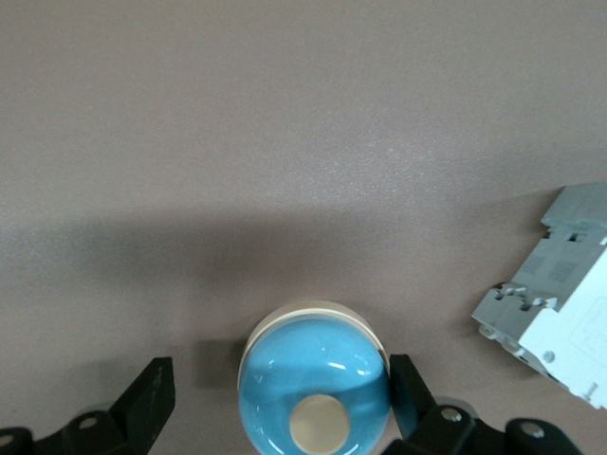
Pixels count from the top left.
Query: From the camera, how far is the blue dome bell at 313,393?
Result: 12 centimetres
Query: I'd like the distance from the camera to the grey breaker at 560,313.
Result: 13 centimetres
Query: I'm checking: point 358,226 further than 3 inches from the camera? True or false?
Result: True
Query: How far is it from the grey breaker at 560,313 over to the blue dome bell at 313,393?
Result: 9 centimetres
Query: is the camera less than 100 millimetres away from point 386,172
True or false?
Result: False
